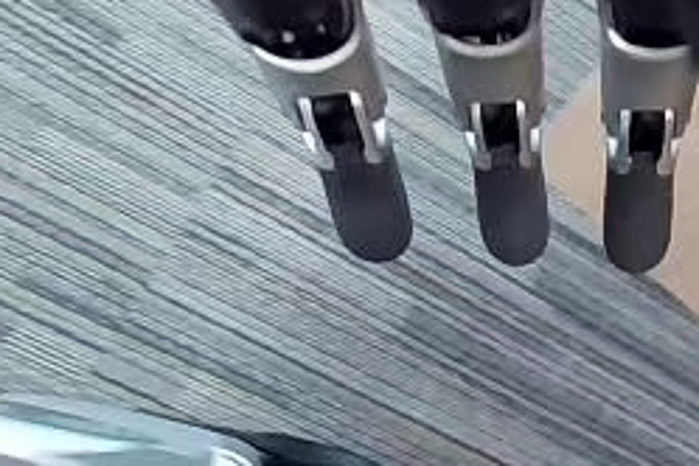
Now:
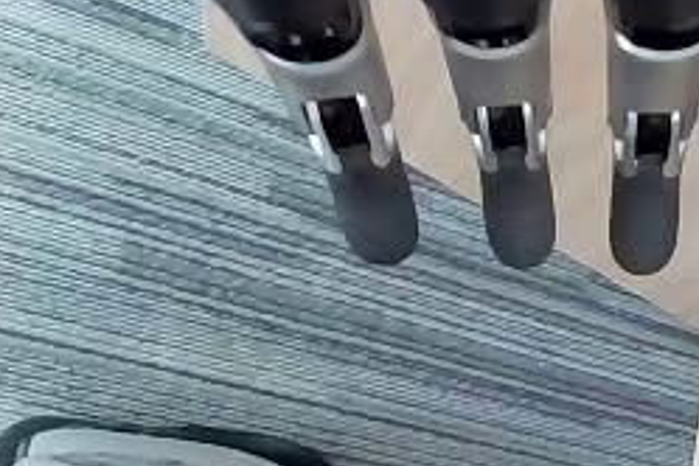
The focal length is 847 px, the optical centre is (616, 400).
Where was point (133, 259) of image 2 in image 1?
[415, 322]
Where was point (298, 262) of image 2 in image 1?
[545, 350]
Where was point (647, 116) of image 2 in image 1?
on the gripper
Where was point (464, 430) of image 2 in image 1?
out of view
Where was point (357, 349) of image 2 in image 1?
[576, 436]
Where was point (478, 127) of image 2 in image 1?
on the gripper
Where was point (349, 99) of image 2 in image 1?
on the gripper
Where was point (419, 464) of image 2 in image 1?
out of view
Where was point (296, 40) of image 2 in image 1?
on the gripper
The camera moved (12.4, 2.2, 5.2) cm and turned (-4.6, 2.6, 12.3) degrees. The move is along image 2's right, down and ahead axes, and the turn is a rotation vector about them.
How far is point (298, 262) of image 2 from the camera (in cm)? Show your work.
Match in image 1: (545, 350)
Lens distortion: small
Corrected for the turn = (545, 350) rotated by (4.6, -2.6, -12.3) degrees = (489, 302)
Shift in x = 489 - 298 = 191 px
Pixels from centre = 489 - 616 = -127 px
Depth = (focal length * move right - pixels from centre * move ahead) / shift = (847 * 12.4 - (-127) * 5.2) / 191 = (10502.8 - (-660.4)) / 191 = 11163.2 / 191 = 58.4 cm
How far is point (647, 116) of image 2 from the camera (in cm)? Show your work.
Match in image 1: it moves with the camera, so can't triangulate
Estimated depth ≈ 14.3 cm
